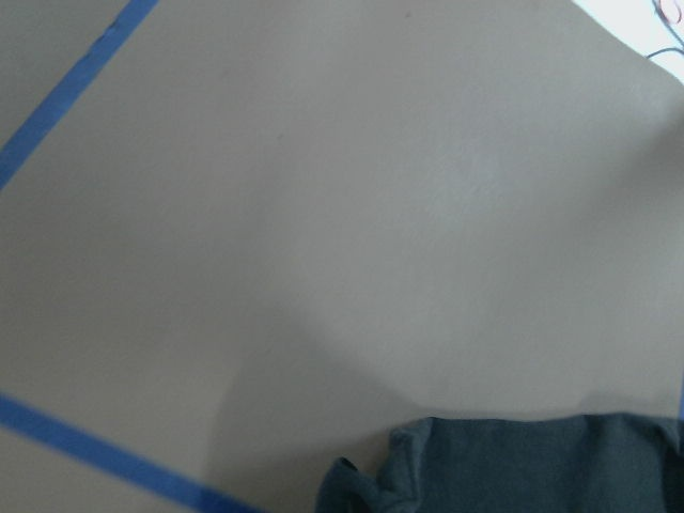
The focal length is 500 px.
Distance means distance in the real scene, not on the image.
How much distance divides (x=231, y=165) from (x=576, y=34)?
0.289 m

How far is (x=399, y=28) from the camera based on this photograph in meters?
0.306

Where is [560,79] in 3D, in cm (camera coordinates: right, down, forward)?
(15.4, -12.7, 35.1)

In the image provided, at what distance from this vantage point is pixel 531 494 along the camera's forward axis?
0.811 feet

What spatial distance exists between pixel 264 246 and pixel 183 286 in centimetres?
4.2

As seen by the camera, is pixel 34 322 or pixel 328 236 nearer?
pixel 34 322

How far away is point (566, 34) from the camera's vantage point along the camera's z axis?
366 millimetres

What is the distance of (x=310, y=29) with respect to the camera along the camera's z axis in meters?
0.280

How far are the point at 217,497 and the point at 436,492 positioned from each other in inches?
3.82

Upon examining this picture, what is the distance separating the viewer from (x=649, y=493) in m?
0.277

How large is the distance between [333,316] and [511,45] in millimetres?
233

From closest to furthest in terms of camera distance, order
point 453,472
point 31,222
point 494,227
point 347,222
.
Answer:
point 31,222 < point 453,472 < point 347,222 < point 494,227

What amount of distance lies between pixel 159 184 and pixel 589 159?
0.281m

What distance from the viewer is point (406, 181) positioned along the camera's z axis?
279 millimetres

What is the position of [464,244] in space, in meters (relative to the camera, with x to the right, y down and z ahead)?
(0.069, -0.009, 0.282)

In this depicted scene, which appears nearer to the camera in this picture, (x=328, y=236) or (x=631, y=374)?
(x=328, y=236)

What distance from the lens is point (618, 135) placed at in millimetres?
361

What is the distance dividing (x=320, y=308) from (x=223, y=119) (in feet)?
0.346

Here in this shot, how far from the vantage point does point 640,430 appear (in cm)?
28.4

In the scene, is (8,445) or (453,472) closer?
(8,445)

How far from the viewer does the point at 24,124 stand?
212 millimetres

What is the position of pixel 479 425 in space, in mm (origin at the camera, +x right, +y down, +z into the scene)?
(67, 81, 243)

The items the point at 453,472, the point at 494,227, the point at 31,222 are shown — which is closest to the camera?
the point at 31,222
